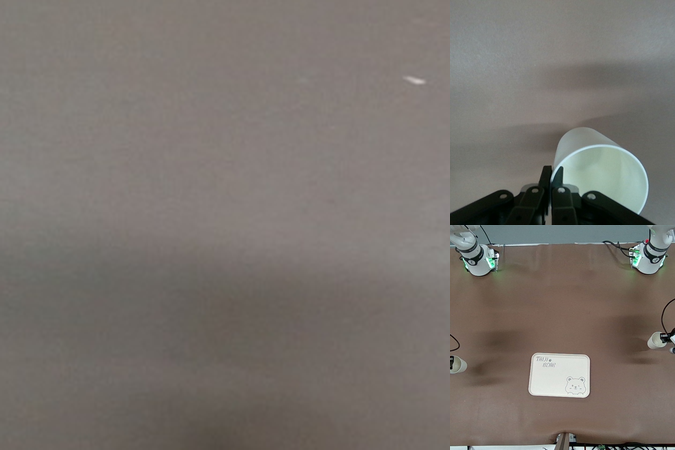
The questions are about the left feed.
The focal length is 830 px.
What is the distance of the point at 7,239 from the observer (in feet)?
1.07

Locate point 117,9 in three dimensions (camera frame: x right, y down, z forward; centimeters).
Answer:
(-3.6, -7.6, 32.3)

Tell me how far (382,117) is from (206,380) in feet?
0.37

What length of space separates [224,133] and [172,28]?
0.04 metres

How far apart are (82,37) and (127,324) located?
0.10 metres

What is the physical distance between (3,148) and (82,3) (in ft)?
0.20

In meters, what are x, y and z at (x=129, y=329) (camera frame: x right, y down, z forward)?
(-0.034, 0.038, 0.313)

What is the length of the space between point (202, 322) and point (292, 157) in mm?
68

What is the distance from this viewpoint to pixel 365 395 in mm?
290

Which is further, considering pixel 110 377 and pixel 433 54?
pixel 110 377

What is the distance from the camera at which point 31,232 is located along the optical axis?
1.067ft

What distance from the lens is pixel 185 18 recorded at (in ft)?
1.04

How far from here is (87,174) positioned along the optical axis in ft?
1.05

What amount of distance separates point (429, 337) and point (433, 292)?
16 millimetres

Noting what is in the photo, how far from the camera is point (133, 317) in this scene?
313 mm

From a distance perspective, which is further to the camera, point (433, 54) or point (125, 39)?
point (125, 39)

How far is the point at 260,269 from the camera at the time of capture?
0.30m

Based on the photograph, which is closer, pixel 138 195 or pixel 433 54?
pixel 433 54

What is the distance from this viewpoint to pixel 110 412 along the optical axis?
313mm

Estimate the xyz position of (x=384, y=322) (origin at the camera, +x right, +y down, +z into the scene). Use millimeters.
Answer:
(56, 34, 290)

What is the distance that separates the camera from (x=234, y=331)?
0.996 feet
